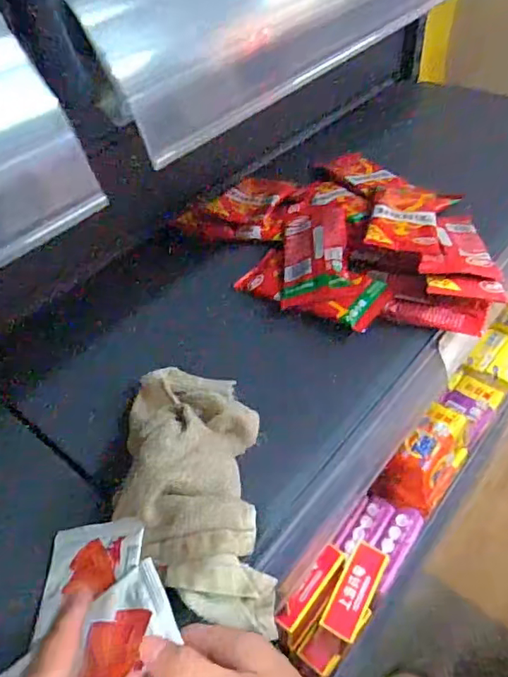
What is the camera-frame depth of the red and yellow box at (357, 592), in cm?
50.7
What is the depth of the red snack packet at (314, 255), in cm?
59.6
